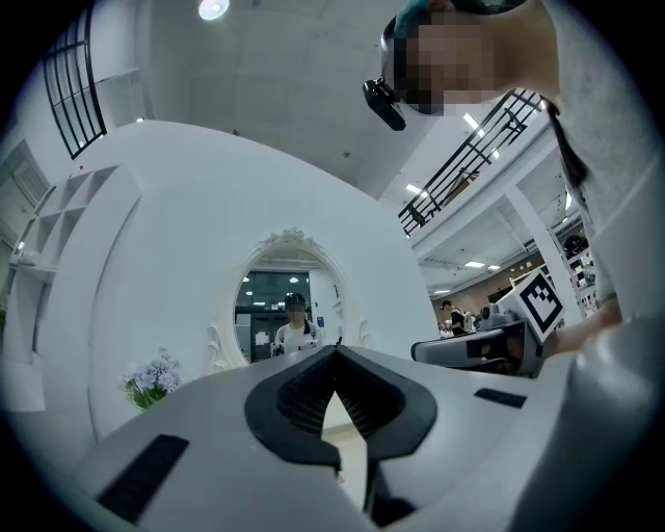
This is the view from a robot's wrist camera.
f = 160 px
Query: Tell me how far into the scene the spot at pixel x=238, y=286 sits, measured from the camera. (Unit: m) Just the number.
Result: 0.559
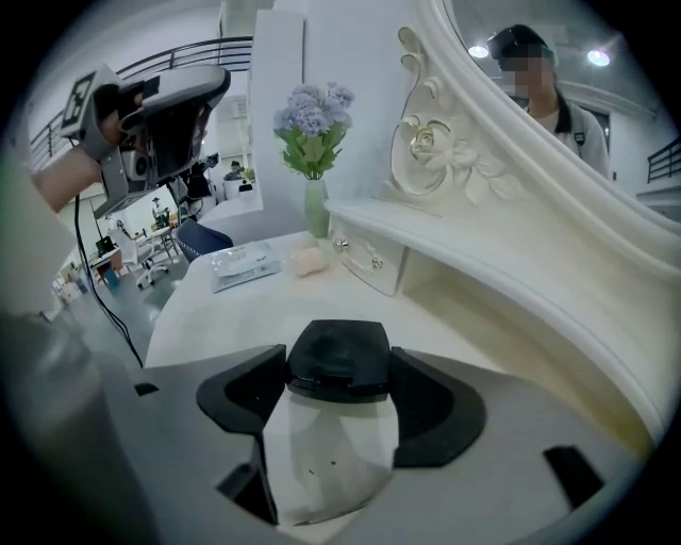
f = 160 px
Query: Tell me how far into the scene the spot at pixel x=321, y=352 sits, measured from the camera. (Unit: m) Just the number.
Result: 0.099
